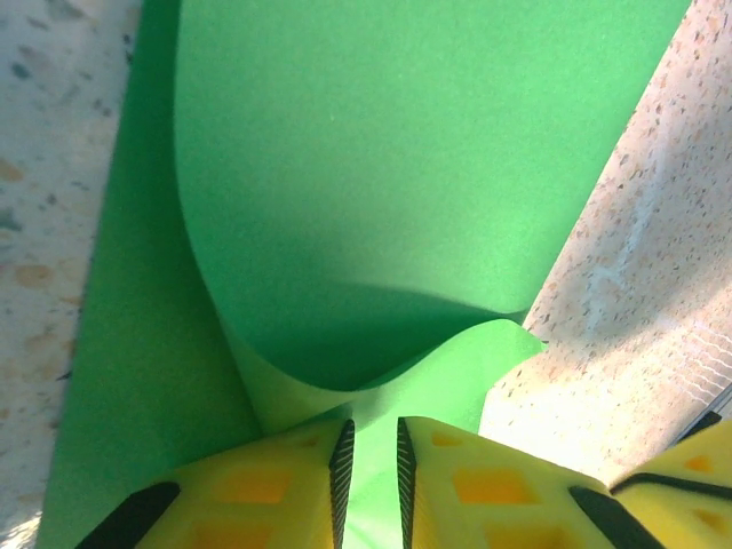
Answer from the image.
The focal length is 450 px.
Depth-wise, the surface at x=645, y=121 exceeds the sheet seen at x=402, y=173 by four centimetres.
Measured point to point, the sheet seen at x=402, y=173 and the surface at x=403, y=324 are three centimetres apart.
Measured point to point, the surface at x=518, y=499 and the surface at x=319, y=230 are five centimetres apart.
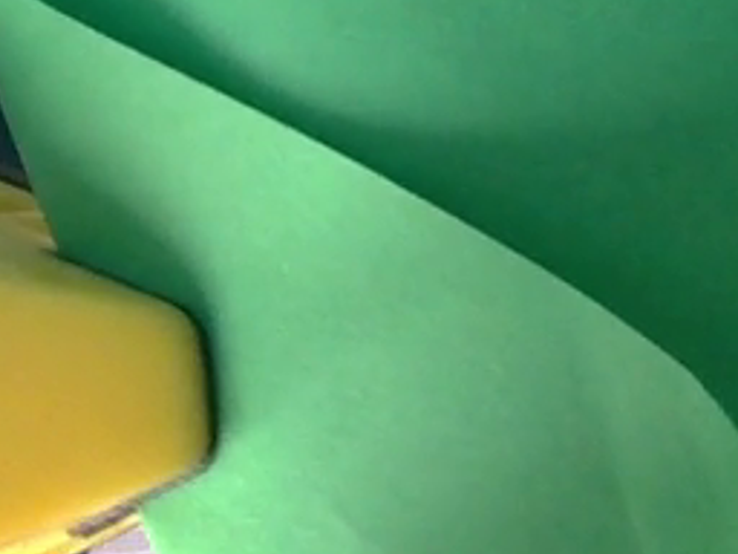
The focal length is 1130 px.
Measured point to point, the surface at x=494, y=281 and the folded sheet seen at x=560, y=38 are two centimetres apart.
Measured point to point, the surface at x=379, y=246 and the surface at x=96, y=506 are four centimetres apart.
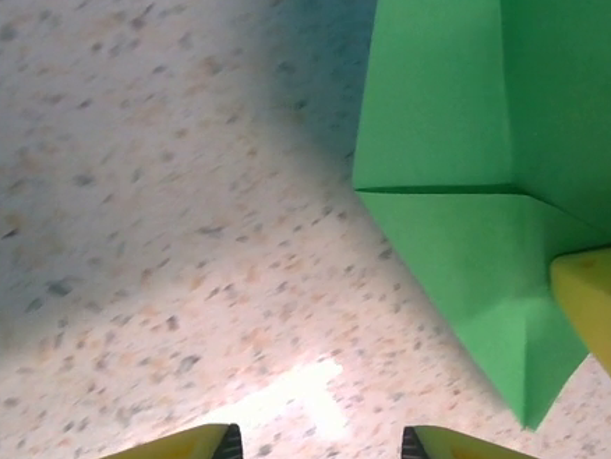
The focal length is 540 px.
Measured point to point, the surface at x=156, y=127 and the surface at x=148, y=311 are five centimetres apart.
Measured point to point, the paper seen at x=509, y=127 and the surface at x=186, y=67 are nine centimetres apart.
